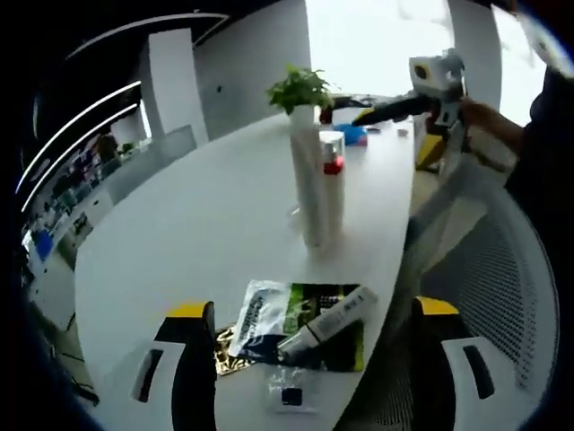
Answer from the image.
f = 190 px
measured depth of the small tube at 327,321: 179 mm
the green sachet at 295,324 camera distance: 206 mm
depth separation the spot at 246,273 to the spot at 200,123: 1931 mm
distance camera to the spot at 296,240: 320 mm
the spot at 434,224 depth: 270 mm
